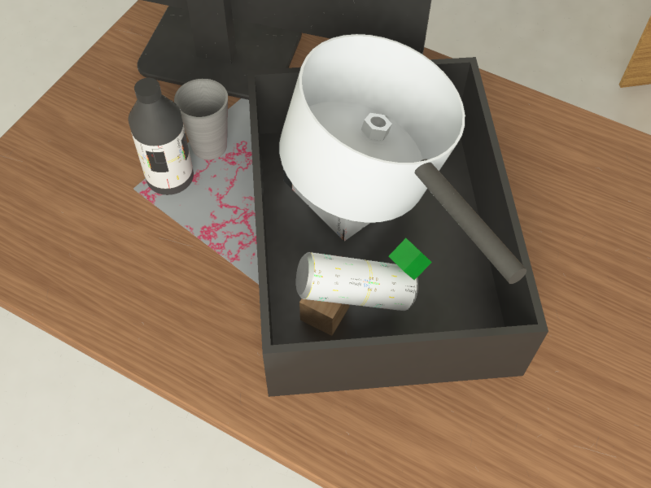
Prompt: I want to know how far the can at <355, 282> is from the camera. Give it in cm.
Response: 88.4

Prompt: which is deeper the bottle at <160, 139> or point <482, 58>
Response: point <482, 58>

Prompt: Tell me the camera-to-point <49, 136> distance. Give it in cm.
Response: 112.1

